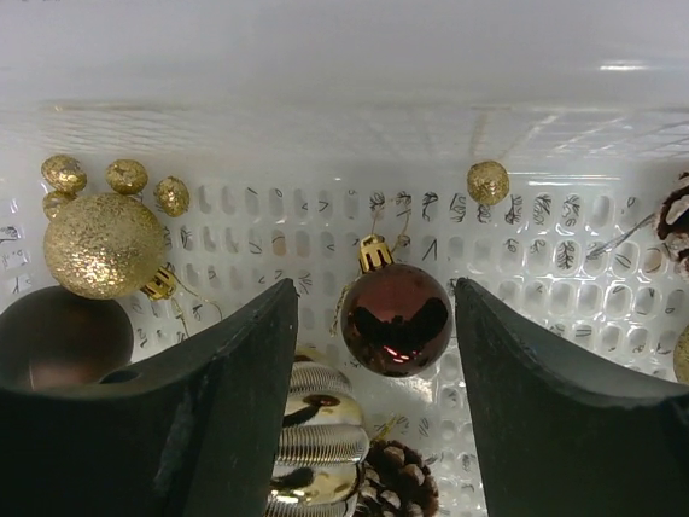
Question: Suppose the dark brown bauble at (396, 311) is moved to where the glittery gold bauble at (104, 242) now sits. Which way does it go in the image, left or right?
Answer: Left.

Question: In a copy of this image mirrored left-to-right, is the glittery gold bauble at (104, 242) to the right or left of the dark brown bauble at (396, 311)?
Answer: Right.

